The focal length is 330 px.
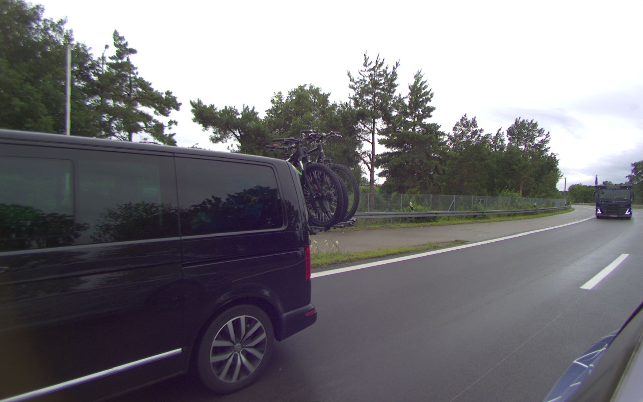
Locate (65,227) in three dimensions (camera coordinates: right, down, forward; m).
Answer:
(-1.48, 0.17, 1.96)

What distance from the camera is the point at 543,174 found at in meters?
57.2

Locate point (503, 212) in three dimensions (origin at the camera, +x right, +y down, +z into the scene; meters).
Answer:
(15.19, 1.19, 27.17)

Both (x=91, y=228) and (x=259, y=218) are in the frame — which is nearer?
(x=91, y=228)

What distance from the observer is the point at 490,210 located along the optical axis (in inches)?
1009

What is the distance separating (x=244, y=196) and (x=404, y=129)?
29.5m

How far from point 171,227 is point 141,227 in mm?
202

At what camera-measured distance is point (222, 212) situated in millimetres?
2569

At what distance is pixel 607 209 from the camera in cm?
2993

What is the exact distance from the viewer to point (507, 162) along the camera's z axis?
41563mm

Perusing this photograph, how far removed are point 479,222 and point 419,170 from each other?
6.67 meters

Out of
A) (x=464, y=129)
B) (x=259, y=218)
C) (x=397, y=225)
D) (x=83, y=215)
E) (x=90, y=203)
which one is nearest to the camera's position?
(x=83, y=215)

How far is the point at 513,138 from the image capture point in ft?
149

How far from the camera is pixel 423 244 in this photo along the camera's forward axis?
11586 millimetres

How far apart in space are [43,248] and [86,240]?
0.22 metres

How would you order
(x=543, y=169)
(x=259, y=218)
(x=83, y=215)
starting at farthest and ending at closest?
1. (x=543, y=169)
2. (x=259, y=218)
3. (x=83, y=215)

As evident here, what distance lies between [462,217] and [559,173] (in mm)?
58701

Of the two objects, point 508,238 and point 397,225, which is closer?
point 508,238

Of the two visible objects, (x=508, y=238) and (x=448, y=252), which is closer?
(x=448, y=252)

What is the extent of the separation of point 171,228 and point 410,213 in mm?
18446

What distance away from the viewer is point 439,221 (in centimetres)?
2041

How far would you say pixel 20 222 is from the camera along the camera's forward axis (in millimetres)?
2046

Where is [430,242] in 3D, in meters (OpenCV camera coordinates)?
(4.04, 1.56, 11.82)
